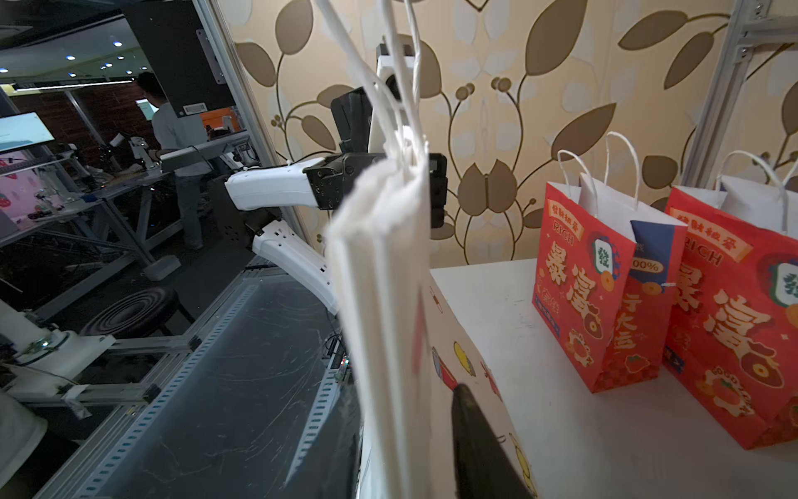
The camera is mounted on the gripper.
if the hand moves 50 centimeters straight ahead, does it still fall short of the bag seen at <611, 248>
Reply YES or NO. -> NO
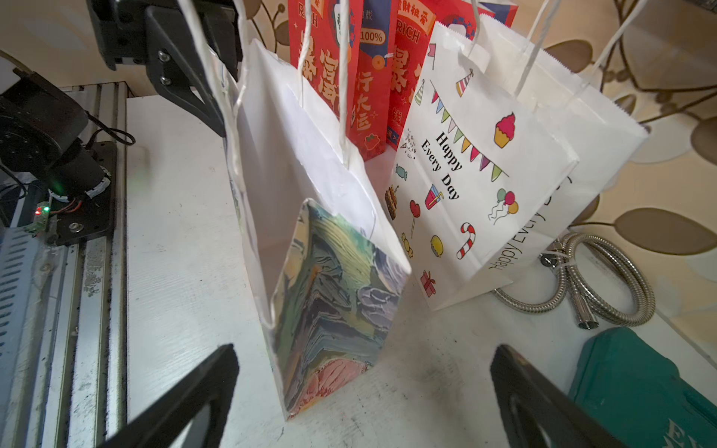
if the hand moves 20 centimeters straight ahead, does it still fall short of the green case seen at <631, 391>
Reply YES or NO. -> NO
